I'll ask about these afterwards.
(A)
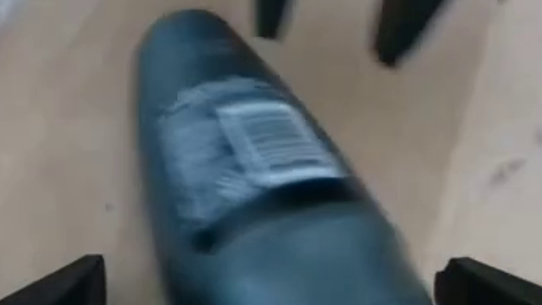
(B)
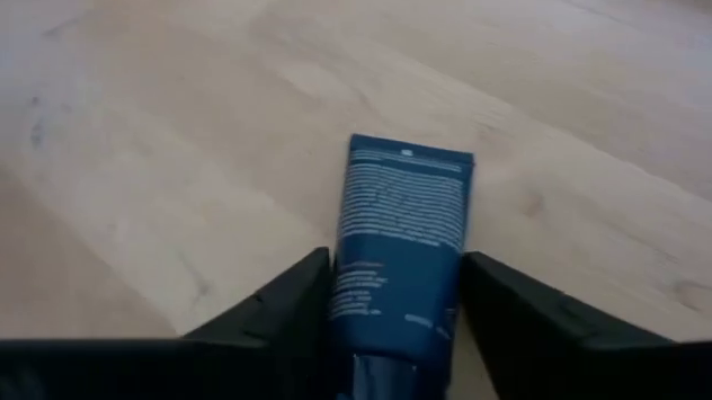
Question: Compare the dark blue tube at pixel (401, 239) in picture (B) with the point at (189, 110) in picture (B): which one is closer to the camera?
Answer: the dark blue tube at pixel (401, 239) in picture (B)

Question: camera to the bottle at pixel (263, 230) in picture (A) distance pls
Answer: 84 millimeters

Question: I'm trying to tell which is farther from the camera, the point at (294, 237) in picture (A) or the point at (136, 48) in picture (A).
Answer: the point at (136, 48) in picture (A)

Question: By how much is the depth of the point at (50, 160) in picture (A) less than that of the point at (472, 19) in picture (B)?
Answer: 46 millimeters

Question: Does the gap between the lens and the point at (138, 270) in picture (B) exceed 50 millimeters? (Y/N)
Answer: Y

